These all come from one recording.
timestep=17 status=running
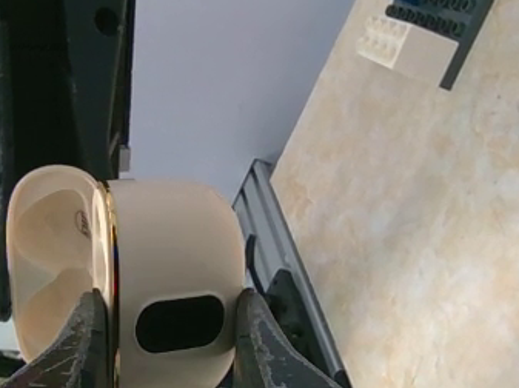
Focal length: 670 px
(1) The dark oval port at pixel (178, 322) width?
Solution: 1.0 centimetres
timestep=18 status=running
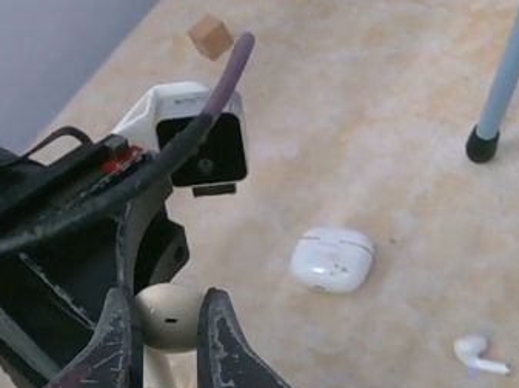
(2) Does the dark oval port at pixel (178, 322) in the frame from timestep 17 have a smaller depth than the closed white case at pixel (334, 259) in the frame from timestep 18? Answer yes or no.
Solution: Yes
